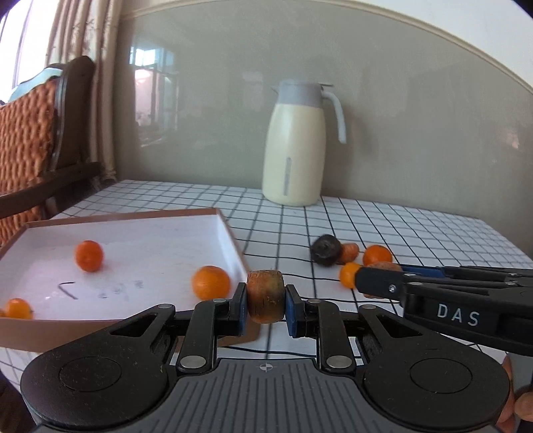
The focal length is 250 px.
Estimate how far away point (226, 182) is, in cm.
66.7
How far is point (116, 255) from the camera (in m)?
0.297
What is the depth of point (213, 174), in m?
0.662
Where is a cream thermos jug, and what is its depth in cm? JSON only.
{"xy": [295, 146], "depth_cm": 48.0}
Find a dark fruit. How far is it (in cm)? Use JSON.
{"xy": [325, 253], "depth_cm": 31.9}
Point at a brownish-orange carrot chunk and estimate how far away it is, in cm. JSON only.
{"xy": [265, 296], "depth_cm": 13.3}
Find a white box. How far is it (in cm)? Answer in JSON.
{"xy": [230, 236], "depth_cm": 29.6}
